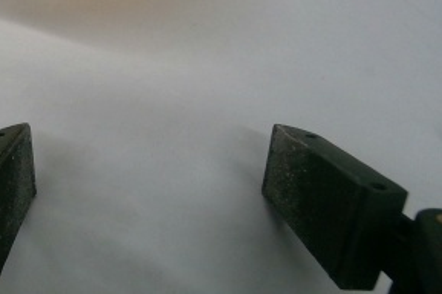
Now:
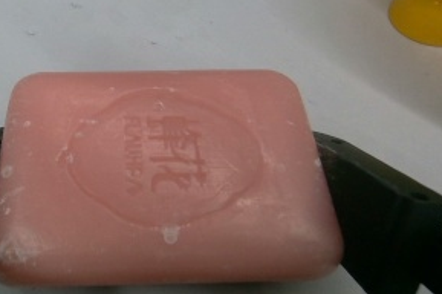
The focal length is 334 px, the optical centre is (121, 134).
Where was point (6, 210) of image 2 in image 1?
moved
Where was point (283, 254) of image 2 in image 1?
out of view
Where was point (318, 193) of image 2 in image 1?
out of view
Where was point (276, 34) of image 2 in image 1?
out of view
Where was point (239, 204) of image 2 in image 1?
out of view
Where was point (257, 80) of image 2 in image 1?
out of view
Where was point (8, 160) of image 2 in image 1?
moved
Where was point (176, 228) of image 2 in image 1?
out of view
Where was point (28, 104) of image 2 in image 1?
out of view
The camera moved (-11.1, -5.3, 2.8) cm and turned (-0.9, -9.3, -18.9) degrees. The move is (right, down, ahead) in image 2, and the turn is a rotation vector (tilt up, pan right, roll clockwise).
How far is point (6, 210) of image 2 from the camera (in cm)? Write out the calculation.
In image 1: it moved, so can't triangulate
Estimated depth ~ 6.6 cm
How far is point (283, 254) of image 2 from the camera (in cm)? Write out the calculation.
In image 1: out of view, so can't triangulate
Estimated depth ~ 6.3 cm
